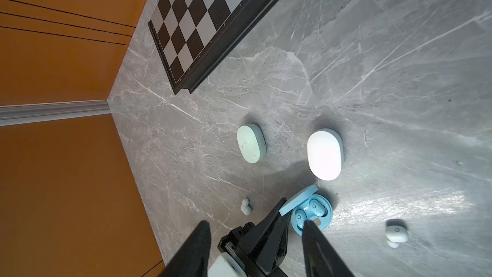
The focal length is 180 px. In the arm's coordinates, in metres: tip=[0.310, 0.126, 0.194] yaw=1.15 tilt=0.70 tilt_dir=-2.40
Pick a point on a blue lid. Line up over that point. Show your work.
Blue lid: at (303, 195)
Going straight down, the gripper lands at: (335, 146)
Error right in the image ≈ -0.029 m
Error up in the image ≈ -0.062 m
Image right, in the arm's axes = (cos(yaw), sin(yaw)) = (cos(1.15), sin(1.15)) = (0.408, 0.913)
Image up, in the arm's axes = (-sin(yaw), cos(yaw)) = (-0.913, 0.408)
Move = error right · image right + error up · image up = -0.029 · (0.408, 0.913) + (-0.062) · (-0.913, 0.408) = (0.045, -0.052) m
Target = tip + move = (0.310, 0.126) + (0.045, -0.052) = (0.355, 0.074) m
Length of the move = √(0.045² + (-0.052)²) = 0.069 m
Lined up already (within 0.02 m)? 0.069 ≥ 0.02, so no
